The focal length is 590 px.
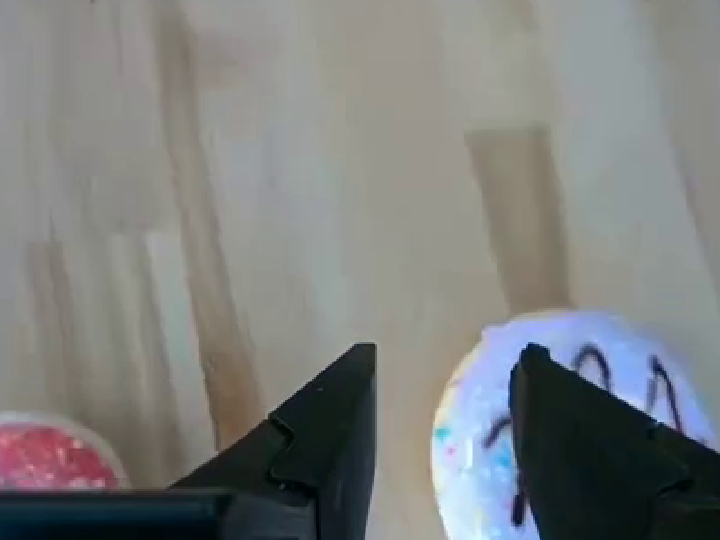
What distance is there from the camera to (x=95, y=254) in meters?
0.165

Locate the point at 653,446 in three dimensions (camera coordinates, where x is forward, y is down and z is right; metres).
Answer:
(0.066, 0.021, 0.034)

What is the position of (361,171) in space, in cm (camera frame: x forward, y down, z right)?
(18.6, -3.1, 0.1)

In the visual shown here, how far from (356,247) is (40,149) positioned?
0.092 meters

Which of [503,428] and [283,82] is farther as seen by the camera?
[283,82]

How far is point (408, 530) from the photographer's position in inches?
6.56

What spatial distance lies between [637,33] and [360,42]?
0.365 feet

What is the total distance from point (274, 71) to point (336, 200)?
0.149 ft

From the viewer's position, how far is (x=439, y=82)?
19.7cm

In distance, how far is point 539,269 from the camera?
19.1 cm

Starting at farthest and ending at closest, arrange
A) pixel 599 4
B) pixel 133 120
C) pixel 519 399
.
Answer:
pixel 599 4 → pixel 133 120 → pixel 519 399

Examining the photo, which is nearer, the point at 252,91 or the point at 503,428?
the point at 503,428

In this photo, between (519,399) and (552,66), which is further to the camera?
(552,66)

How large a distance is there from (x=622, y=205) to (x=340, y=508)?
0.568ft

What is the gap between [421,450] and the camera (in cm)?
17.2

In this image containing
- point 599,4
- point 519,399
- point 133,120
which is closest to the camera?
point 519,399

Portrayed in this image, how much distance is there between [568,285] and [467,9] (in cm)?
10.3

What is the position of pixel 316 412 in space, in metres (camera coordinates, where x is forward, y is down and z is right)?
(0.076, 0.018, -0.006)

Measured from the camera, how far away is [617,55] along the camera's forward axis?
0.216 meters

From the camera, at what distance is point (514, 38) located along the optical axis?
0.680ft

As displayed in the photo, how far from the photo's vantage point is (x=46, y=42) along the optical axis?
0.174 meters

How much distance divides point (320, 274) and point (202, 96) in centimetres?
6.4

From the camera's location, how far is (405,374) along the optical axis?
0.176m
